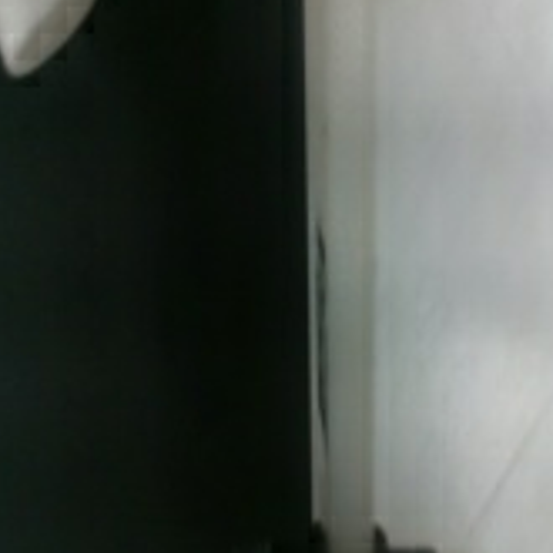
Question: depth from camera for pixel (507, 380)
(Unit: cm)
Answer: 13.2 cm

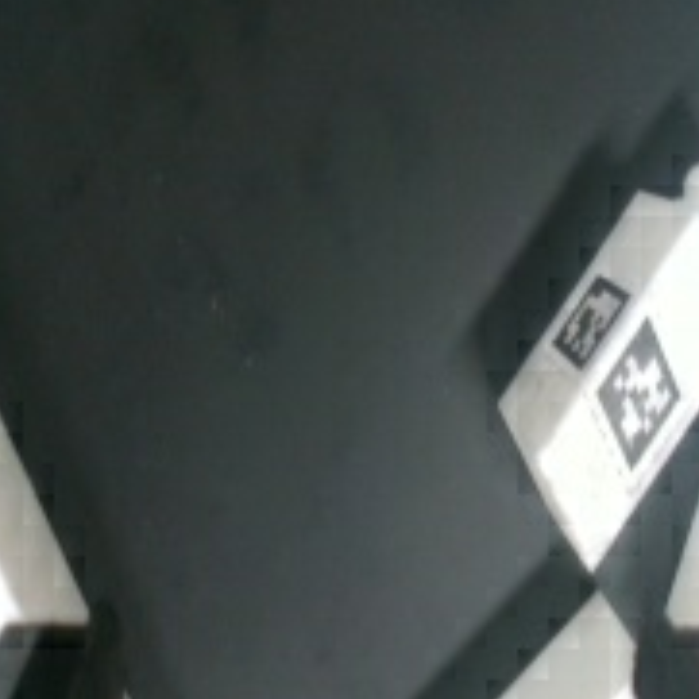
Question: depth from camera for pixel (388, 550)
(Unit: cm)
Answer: 21.4 cm

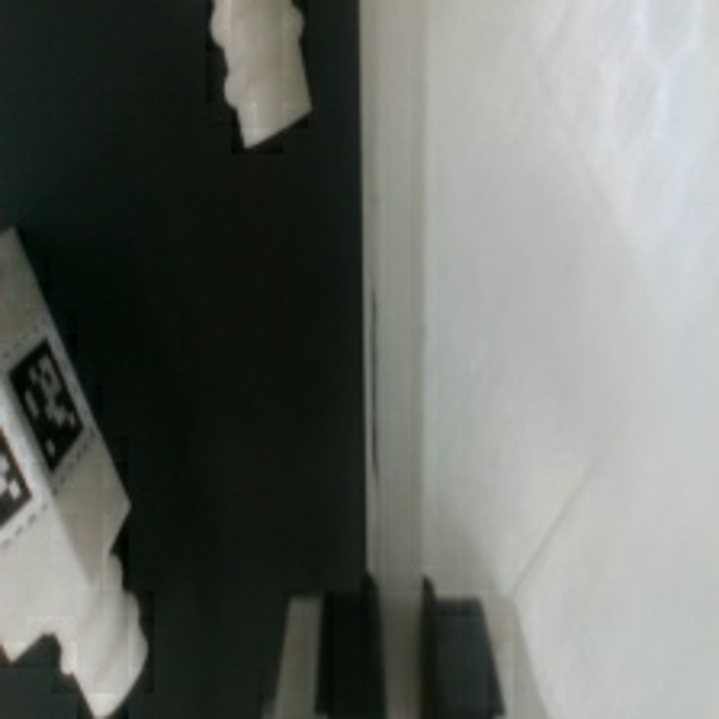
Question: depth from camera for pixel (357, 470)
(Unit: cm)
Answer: 17.8 cm

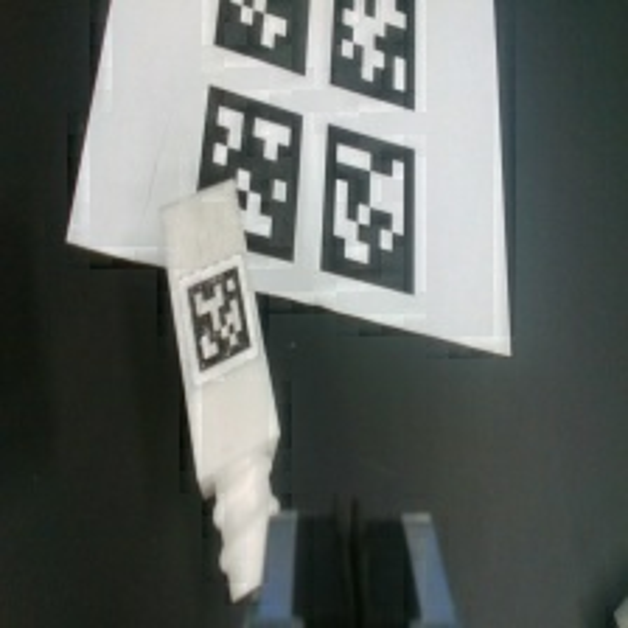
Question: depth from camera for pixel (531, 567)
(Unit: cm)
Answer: 19.9 cm

